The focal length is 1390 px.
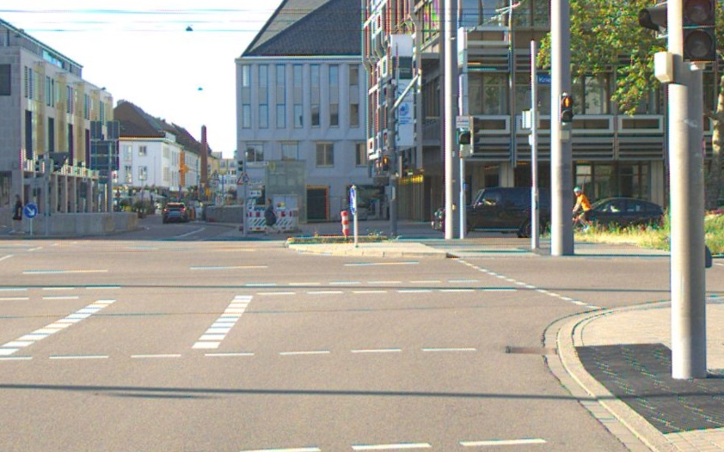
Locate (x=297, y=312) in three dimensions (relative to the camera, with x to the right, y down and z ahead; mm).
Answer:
(-808, 1036, 17584)

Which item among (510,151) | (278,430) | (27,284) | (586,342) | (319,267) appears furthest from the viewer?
(510,151)

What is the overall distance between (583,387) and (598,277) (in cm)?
1282

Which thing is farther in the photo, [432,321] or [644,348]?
[432,321]

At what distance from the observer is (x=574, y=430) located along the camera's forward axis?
8842mm

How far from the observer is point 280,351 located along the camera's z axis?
1327 cm

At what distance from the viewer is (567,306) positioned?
18.2 m

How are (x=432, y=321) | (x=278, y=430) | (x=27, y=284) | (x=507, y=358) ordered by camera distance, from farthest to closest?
(x=27, y=284) > (x=432, y=321) > (x=507, y=358) > (x=278, y=430)

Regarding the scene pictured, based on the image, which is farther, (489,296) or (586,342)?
(489,296)

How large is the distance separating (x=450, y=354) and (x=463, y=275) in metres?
11.2

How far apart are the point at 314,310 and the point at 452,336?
376cm

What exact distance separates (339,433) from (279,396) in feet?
5.35

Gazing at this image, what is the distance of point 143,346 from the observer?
13609mm

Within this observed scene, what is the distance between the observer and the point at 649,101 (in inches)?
2673

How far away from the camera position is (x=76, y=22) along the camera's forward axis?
120 ft

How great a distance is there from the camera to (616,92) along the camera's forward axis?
217 feet

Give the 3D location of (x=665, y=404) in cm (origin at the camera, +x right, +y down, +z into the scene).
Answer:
(217, 122, 994)

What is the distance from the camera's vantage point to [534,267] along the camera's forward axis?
25.7m

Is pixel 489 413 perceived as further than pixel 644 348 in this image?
No

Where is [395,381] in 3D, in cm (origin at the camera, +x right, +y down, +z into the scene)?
(27, 119, 1118)

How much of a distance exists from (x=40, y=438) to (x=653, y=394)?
457cm

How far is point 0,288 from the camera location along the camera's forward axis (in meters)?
21.8

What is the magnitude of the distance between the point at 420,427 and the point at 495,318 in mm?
7637
